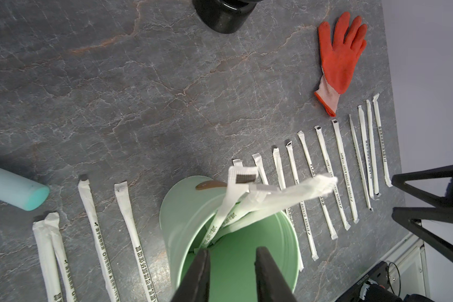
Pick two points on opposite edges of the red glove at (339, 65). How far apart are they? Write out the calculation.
True size ~ 17.7 cm
Edges: (338, 98), (343, 13)
Apparent size = sqrt((343 - 338)**2 + (98 - 13)**2) = 85 px
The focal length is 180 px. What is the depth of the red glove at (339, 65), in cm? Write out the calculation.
Distance = focal length * true size / apparent size = 180 * 17.7 / 85 = 37.5 cm
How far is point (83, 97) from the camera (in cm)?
22.2
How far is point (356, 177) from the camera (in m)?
0.434
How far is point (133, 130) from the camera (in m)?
0.243
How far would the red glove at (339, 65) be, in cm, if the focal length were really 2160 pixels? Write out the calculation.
Distance = focal length * true size / apparent size = 2160 * 17.7 / 85 = 449.8 cm
